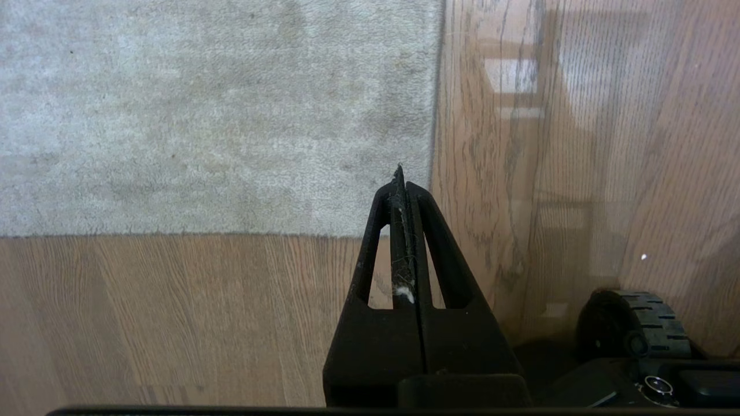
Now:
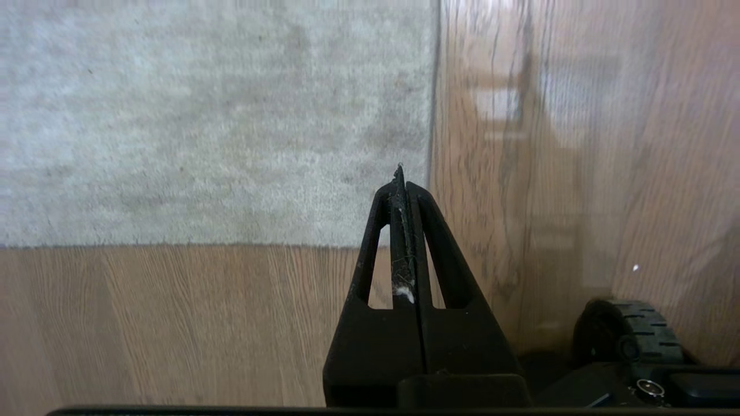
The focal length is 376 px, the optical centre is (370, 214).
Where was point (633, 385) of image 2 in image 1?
[641, 381]
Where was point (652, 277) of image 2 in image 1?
[661, 267]
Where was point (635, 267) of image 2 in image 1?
[643, 256]
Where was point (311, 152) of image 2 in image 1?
[308, 138]
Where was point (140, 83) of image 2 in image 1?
[125, 65]
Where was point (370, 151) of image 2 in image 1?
[370, 137]
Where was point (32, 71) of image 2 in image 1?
[10, 52]
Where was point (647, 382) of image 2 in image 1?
[655, 379]
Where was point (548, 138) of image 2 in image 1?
[558, 123]
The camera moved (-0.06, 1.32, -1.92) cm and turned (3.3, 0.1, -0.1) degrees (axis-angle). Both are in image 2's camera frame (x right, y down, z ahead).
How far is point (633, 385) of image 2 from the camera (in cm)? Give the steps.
In image 1: (641, 381)
Lens distortion: small
With the camera's turn undone = (641, 381) rotated by (-3.3, -0.1, 0.1) degrees = (647, 408)
Shift in y = 408 - 385 = 23 px
Pixels from centre = 408 - 214 = 194 px
Depth = (focal length · move down - pixels from centre · move ahead) / shift = (376 · 1.32 - 194 · (-1.92)) / 23 = (496.32 - (-372.48)) / 23 = 868.8 / 23 = 37.8 cm
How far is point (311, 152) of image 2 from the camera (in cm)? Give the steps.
In image 1: (308, 138)
Lens distortion: small
With the camera's turn undone = (308, 138) rotated by (-3.3, -0.1, 0.1) degrees = (308, 160)
Shift in y = 160 - 152 = 8 px, too small to triangulate
Estimated depth ≈ 49.1 cm
